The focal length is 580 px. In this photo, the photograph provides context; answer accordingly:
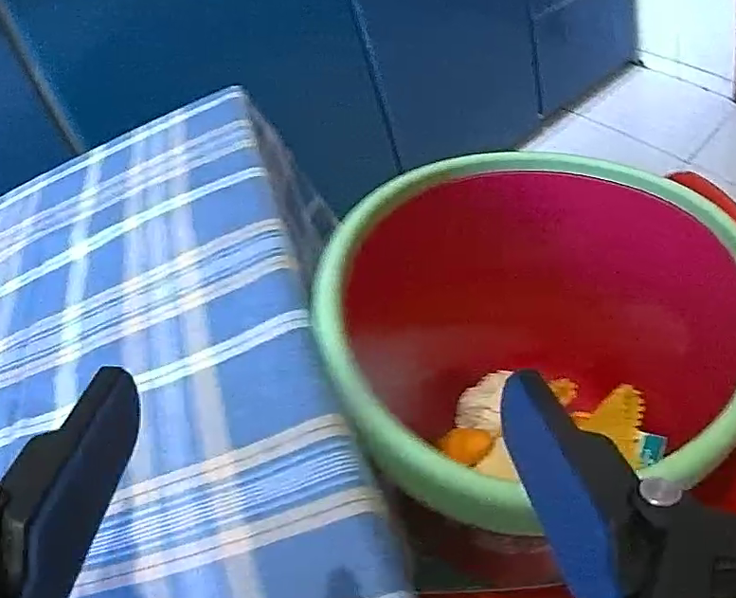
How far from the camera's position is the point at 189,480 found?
243mm

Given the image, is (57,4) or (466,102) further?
(466,102)

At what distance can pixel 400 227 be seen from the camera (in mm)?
359

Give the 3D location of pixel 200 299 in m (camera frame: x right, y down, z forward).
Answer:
(-0.095, 0.002, 0.323)

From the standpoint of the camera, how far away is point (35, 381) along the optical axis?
31.0 cm

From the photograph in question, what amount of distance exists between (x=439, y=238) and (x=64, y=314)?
0.255m

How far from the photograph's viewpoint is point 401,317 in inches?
15.50

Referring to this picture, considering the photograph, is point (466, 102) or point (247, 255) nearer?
point (247, 255)

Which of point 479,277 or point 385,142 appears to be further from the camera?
point 385,142

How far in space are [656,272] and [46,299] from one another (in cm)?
42.0

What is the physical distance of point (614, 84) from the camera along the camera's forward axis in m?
1.283

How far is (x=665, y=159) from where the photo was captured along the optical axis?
1.084 meters

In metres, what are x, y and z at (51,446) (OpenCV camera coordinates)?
(-0.050, 0.025, 0.082)

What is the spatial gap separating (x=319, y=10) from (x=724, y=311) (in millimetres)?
718

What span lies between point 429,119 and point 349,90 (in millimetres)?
193

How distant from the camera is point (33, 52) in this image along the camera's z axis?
59.9 centimetres

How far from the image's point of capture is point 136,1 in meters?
0.638

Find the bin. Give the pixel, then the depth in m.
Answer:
(546, 335), 0.465 m
